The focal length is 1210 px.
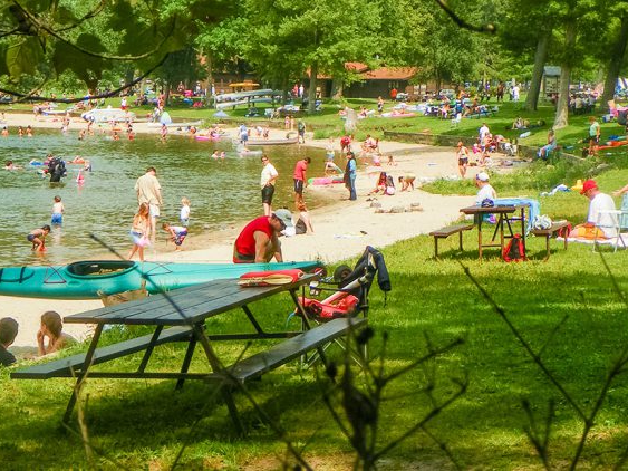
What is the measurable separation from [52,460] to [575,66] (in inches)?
1641

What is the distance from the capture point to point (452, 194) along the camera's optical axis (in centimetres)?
3235

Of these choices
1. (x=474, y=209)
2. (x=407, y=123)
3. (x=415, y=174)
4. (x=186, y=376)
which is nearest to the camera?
(x=186, y=376)

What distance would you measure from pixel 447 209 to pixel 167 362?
62.5 feet

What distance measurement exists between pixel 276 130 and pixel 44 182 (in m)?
31.8

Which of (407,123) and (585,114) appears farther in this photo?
(407,123)

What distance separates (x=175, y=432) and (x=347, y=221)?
789 inches

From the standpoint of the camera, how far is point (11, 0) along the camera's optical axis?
442 cm

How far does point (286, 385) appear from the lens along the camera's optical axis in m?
8.54

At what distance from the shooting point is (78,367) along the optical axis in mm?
7576

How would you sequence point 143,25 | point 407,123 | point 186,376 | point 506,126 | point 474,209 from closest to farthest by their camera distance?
point 143,25 → point 186,376 → point 474,209 → point 506,126 → point 407,123

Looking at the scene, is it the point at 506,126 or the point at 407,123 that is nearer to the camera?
the point at 506,126

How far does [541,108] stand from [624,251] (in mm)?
52663

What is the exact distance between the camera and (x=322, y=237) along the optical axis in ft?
79.3

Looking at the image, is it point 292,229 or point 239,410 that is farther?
point 292,229

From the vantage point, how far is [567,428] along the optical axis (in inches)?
271

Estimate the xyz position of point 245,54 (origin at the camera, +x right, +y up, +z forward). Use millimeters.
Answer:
(-4478, 11940, 79521)

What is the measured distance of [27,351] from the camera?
13.7 meters

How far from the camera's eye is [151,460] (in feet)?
22.6

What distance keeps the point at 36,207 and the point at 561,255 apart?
22.2 meters

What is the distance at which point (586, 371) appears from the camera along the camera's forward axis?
835cm

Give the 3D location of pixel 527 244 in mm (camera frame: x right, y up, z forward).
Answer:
(3017, -134, 17031)

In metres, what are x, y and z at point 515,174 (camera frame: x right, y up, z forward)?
(5.80, 1.75, 34.54)
